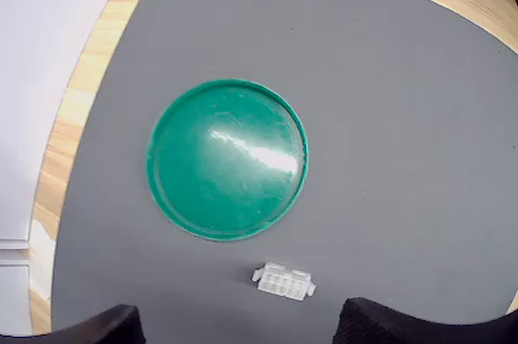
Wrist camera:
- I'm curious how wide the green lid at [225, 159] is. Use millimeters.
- Around 88 mm.
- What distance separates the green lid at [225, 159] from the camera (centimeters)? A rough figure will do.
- Around 18 cm.
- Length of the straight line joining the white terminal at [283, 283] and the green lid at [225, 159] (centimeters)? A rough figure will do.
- Around 7 cm.
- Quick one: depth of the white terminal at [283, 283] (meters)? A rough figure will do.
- Around 0.14 m.
